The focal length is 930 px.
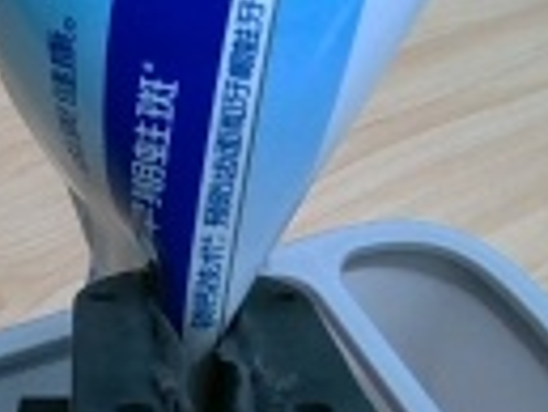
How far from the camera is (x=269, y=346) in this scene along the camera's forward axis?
9.2 centimetres

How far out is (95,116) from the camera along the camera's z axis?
0.271ft

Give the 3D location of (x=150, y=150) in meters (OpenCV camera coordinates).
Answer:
(-0.011, -0.005, 0.083)

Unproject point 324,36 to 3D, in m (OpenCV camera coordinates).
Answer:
(0.004, -0.014, 0.080)

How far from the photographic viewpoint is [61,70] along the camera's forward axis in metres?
0.082

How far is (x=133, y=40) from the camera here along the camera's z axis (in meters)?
0.079

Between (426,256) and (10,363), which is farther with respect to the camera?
(426,256)

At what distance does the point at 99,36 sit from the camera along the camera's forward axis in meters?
0.079

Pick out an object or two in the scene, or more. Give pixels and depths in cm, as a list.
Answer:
- grey plastic organiser (490, 363): 18.3 cm

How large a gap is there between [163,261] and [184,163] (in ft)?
0.037

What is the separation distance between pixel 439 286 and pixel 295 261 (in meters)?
0.031

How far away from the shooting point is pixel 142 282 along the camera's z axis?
9.5 cm

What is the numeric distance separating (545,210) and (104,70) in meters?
0.314

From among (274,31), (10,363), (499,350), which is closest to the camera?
(274,31)

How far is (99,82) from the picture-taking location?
0.266ft

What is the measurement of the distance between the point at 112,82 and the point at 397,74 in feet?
1.126

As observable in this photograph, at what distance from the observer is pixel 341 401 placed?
82 mm

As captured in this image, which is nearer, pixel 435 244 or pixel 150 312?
pixel 150 312
